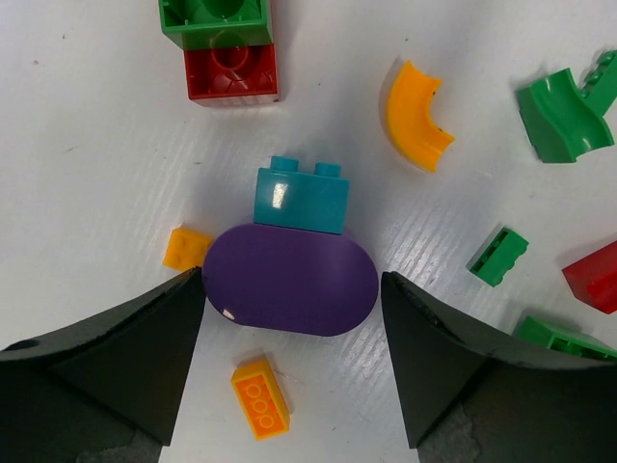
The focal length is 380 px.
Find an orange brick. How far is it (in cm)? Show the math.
Position in the image: (255, 386)
Endpoints: (247, 365), (275, 434)
Size in the image = √((275 - 247)² + (434 - 365)²) = 74 px
Actual size ≈ 3.4 cm
Distance from the camera = focal length · actual size / size in the image = 380 · 3.4 / 74 = 17.5 cm
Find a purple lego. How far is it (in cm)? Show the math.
Position in the image: (281, 279)
Endpoints: (202, 268), (377, 291)
Size in the image = √((377 - 202)² + (291 - 268)²) = 177 px
Actual size ≈ 6.3 cm
Distance from the camera = focal length · actual size / size in the image = 380 · 6.3 / 177 = 13.5 cm
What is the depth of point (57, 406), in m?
0.064
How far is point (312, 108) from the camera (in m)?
0.153
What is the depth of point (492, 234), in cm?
16.1
